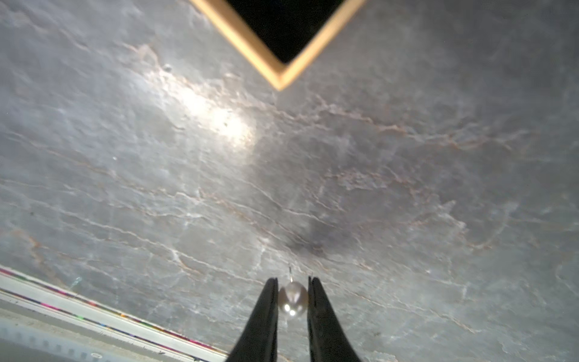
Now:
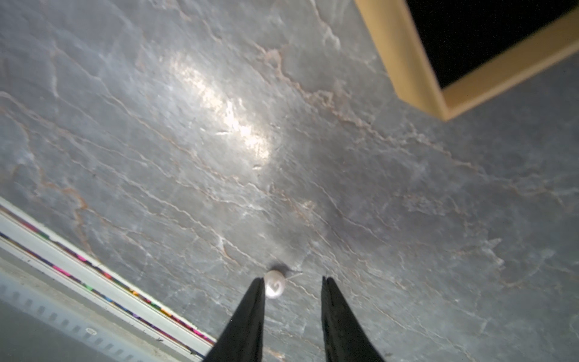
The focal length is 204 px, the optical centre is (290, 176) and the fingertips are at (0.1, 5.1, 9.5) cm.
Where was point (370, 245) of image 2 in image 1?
[320, 232]
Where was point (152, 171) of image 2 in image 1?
[82, 199]
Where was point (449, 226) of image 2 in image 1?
[395, 197]
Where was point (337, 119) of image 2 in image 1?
[238, 107]
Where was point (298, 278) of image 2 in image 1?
[262, 276]
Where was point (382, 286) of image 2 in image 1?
[348, 270]
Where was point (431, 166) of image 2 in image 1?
[355, 138]
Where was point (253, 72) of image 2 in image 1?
[134, 75]
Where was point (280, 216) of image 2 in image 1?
[221, 220]
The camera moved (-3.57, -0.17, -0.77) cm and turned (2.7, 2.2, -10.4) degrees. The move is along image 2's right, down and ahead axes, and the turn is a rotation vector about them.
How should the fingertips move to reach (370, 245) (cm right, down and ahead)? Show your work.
Match in image 1: (320, 232)
Lens distortion: small
With the camera's turn undone = (320, 232) rotated by (-2.7, -2.2, 10.4) degrees = (301, 246)
Shift in x = 301 - 370 = -69 px
Pixels from centre = 301 - 290 = 11 px
Depth = (focal length * move right - pixels from centre * move ahead) / shift = (204 * (-3.57) - 11 * (-0.77)) / (-69) = (-728.28 - (-8.47)) / (-69) = -719.81 / (-69) = 10.4 cm
Right of the camera ≈ 4.1 cm
Down from the camera ≈ 3.3 cm
Offset = (right, down, depth) - fingertips = (4.1, 3.3, 10.4) - (0.1, 5.1, 9.5) = (4.0, -1.8, 0.9) cm
Would closing now pinch that exact spot? no
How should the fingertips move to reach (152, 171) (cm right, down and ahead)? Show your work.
Match in image 1: (82, 199)
Lens distortion: small
With the camera's turn undone = (82, 199) rotated by (-2.7, -2.2, 10.4) degrees = (63, 169)
Shift in x = 63 - 152 = -89 px
Pixels from centre = 63 - 290 = -227 px
Depth = (focal length * move right - pixels from centre * move ahead) / shift = (204 * (-3.57) - (-227) * (-0.77)) / (-89) = (-728.28 - 174.79) / (-89) = -903.07 / (-89) = 10.1 cm
Right of the camera = (x - centre x) * depth / focal length = (152 - 290) * 10.1 / 204 = -6.8 cm
Down from the camera = (y - centre y) * depth / focal length = (171 - 176) * 10.1 / 204 = -0.2 cm
Offset = (right, down, depth) - fingertips = (-6.8, -0.2, 10.1) - (0.1, 5.1, 9.5) = (-6.9, -5.3, 0.6) cm
Would closing now pinch that exact spot? no
